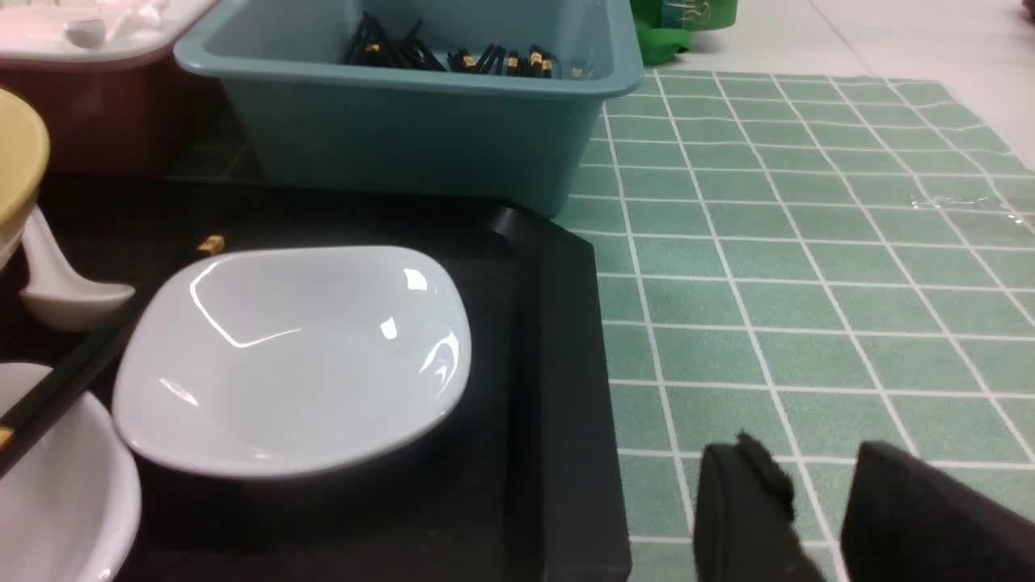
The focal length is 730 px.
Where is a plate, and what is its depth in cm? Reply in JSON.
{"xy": [298, 356], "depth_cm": 30.6}
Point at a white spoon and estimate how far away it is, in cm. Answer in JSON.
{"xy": [65, 283], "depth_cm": 31.0}
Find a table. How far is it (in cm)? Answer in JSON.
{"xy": [808, 308], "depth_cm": 37.6}
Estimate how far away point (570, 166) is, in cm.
40.1
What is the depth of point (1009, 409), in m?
0.325
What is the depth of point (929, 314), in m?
0.378
